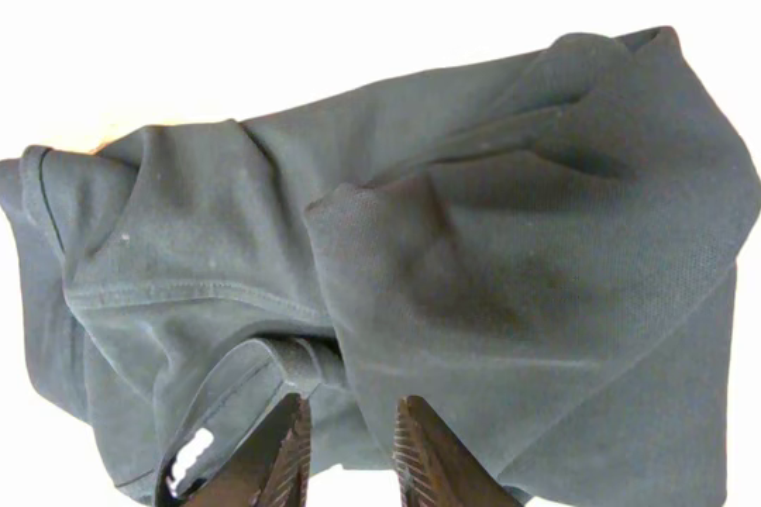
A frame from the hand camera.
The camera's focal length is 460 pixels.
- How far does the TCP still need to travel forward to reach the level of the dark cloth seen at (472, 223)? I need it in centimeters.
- 6.4 cm in the pointing direction.
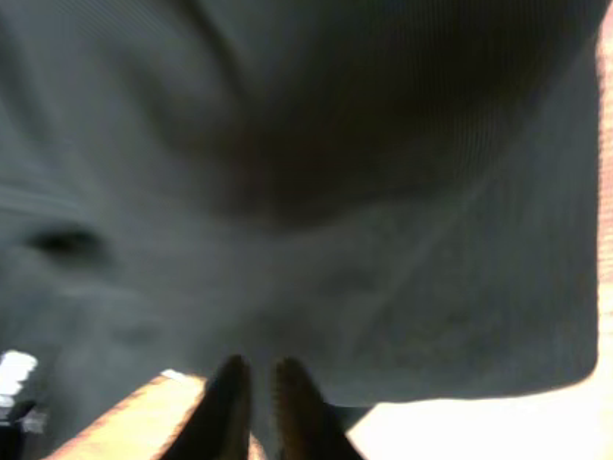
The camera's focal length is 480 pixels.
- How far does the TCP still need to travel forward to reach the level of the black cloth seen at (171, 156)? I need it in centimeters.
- 6.8 cm in the pointing direction.
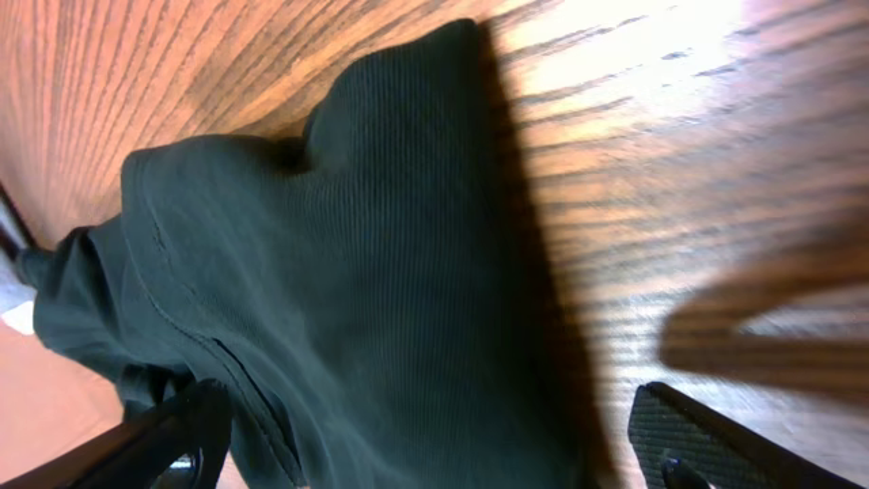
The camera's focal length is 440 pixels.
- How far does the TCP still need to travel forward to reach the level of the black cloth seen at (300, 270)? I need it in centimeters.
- 2.5 cm in the pointing direction.
